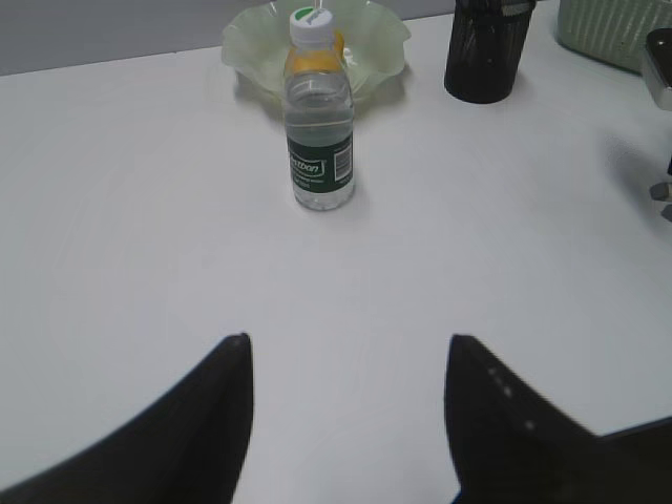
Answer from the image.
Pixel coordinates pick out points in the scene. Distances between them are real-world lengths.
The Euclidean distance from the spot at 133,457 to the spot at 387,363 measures 31.8 cm.
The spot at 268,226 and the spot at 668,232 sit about 35.2 cm from each other.
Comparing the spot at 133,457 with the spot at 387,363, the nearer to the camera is the spot at 133,457.
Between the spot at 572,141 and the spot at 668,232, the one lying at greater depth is the spot at 572,141.
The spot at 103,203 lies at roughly 49.0 cm from the camera.
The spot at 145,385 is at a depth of 36.8 cm.
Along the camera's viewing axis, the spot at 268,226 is 46.6 cm out.
